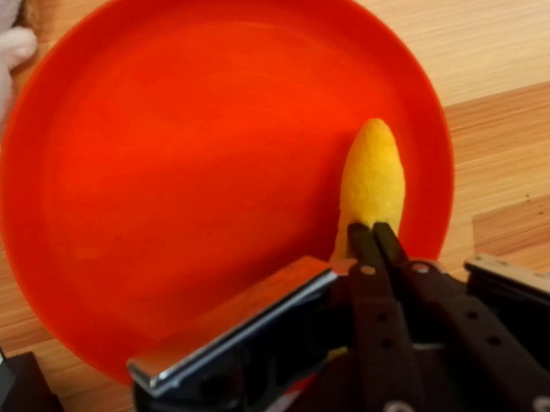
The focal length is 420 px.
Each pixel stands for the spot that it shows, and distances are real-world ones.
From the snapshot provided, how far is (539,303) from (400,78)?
0.11 meters

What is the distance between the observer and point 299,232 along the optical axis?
0.20 metres

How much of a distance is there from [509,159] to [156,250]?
18.2 centimetres

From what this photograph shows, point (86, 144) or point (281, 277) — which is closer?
point (281, 277)

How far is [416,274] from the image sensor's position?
0.12 m

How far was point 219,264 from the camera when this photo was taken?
202 millimetres

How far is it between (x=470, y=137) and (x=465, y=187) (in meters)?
0.03

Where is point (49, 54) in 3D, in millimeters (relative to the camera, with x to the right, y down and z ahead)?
(-79, -54, 155)

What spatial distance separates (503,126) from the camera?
206 millimetres

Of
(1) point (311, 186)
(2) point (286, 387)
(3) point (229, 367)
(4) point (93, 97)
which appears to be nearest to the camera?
(3) point (229, 367)

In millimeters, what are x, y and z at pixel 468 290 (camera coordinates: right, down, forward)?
(57, 25, 120)

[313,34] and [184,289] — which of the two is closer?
[313,34]

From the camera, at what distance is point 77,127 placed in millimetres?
177

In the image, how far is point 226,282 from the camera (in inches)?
8.06

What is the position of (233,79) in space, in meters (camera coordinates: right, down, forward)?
(-0.017, -0.054, 0.180)

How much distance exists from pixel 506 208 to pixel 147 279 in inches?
7.34

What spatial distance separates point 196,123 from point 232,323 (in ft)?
0.35

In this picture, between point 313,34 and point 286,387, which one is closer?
point 286,387

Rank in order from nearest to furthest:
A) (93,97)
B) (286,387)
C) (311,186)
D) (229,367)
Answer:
(229,367), (286,387), (93,97), (311,186)

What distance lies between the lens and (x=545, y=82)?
20.2 cm

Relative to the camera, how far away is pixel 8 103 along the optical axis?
16.3cm

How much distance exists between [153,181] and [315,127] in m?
0.08

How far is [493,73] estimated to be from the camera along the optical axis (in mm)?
198
